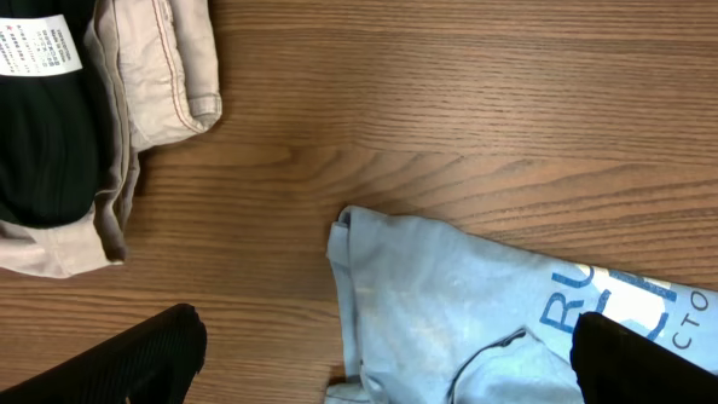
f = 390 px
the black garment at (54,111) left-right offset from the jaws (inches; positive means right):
-6.6
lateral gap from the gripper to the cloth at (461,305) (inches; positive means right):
2.1
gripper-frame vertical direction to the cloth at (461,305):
down
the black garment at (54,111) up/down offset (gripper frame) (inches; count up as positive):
0.8
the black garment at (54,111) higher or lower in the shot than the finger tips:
higher
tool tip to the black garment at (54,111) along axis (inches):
4.8
